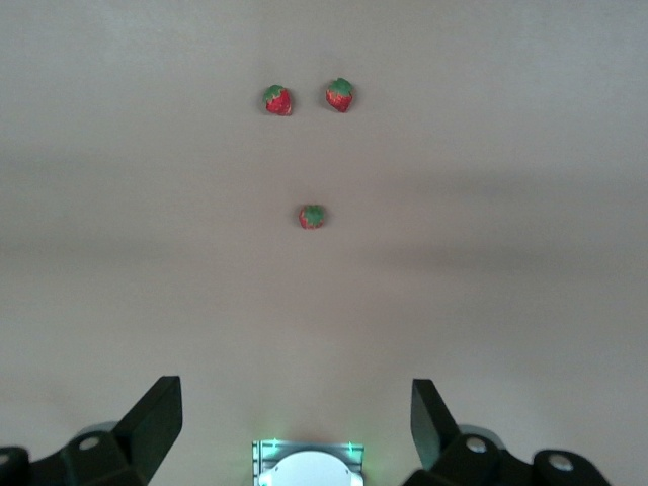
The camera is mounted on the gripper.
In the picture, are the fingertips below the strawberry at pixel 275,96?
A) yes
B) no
A
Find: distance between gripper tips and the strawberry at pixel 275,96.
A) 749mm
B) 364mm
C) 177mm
B
